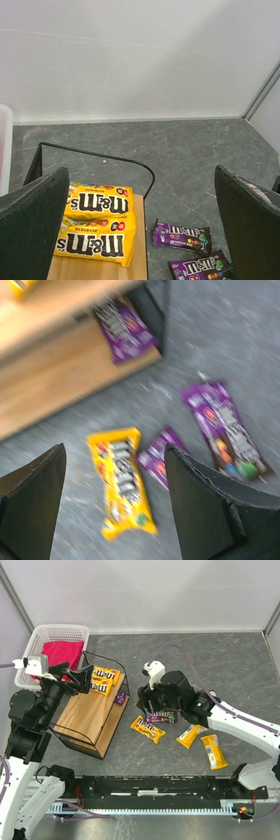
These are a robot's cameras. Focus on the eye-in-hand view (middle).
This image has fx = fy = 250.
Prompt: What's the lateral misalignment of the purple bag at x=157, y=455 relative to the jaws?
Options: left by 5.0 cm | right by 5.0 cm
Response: right by 5.0 cm

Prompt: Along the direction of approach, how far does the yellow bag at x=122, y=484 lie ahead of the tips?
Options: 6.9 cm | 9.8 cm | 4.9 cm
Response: 4.9 cm

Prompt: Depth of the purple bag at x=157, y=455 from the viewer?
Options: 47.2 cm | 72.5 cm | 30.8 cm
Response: 30.8 cm

